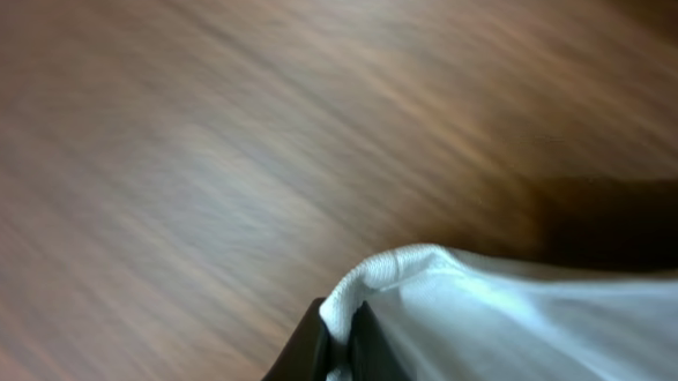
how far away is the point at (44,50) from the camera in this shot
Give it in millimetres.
I'd say 134 mm.
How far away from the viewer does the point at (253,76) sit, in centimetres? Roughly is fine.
I'd estimate 11 cm.
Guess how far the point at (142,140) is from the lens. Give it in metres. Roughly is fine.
The point at (142,140) sits about 0.13 m away.
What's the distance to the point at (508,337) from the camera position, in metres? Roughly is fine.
I'd say 0.09 m.
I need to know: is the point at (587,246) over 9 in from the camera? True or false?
false
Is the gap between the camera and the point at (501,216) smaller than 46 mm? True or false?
false
